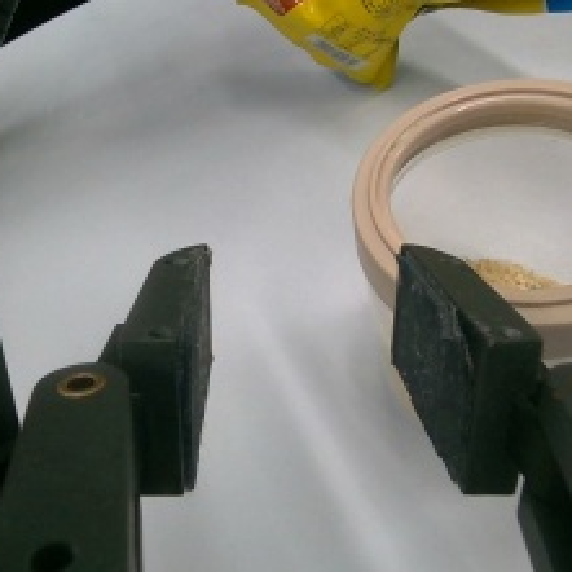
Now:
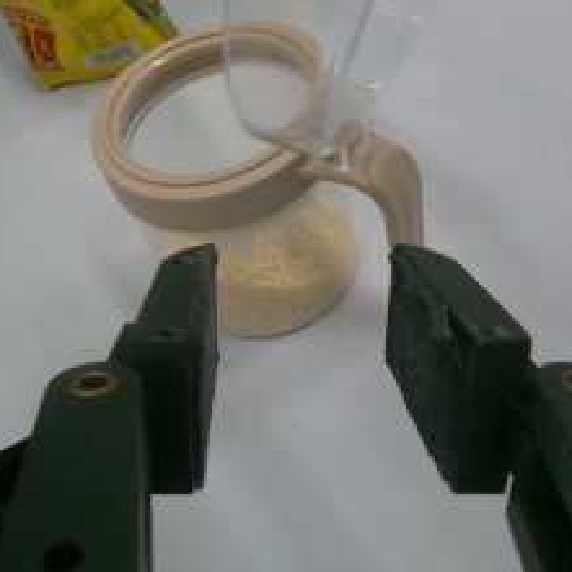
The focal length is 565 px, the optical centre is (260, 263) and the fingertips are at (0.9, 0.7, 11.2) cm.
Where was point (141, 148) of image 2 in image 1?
[402, 199]
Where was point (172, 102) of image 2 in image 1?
[460, 152]
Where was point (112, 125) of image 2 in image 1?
[384, 171]
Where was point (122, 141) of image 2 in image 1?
[388, 190]
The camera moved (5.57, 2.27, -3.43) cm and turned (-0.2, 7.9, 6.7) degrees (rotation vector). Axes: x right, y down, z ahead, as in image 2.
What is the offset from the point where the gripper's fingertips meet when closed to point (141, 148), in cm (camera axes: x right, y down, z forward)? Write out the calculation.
Match in image 1: (402, 199)
Lens distortion: small
Corrected for the turn = (402, 199) rotated by (0.2, -7.9, -6.7) degrees = (313, 187)
Disparity in x = 313 - 141 = 172 px
Pixels from centre = 313 - 260 = 53 px
Depth = (focal length * move right - pixels from centre * move ahead) / disparity = (565 * 5.57 - 53 * (-3.43)) / 172 = (3147.05 - (-181.79)) / 172 = 3328.84 / 172 = 19.4 cm
Right of the camera = (x - centre x) * depth / focal length = (141 - 260) * 19.4 / 565 = -4.1 cm
Down from the camera = (y - centre y) * depth / focal length = (148 - 263) * 19.4 / 565 = -3.9 cm
From the fingertips = (right, down, depth) - fingertips = (-4.1, -3.9, 19.4) - (0.9, 0.7, 11.2) = (-5.0, -4.6, 8.2) cm
If I closed now, would that point be between the fingertips? no
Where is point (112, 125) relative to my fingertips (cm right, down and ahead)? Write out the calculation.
Match in image 1: (384, 171)
Lens distortion: small
Corrected for the turn = (384, 171) rotated by (0.2, -7.9, -6.7) degrees = (293, 162)
Disparity in x = 293 - 112 = 181 px
Pixels from centre = 293 - 260 = 33 px
Depth = (focal length * move right - pixels from centre * move ahead) / disparity = (565 * 5.57 - 33 * (-3.43)) / 181 = (3147.05 - (-113.19)) / 181 = 3260.24 / 181 = 18.0 cm
Right of the camera = (x - centre x) * depth / focal length = (112 - 260) * 18.0 / 565 = -4.7 cm
Down from the camera = (y - centre y) * depth / focal length = (125 - 263) * 18.0 / 565 = -4.4 cm
From the fingertips = (right, down, depth) - fingertips = (-4.7, -4.4, 18.0) - (0.9, 0.7, 11.2) = (-5.6, -5.1, 6.8) cm
If I closed now, would that point be between the fingertips? no
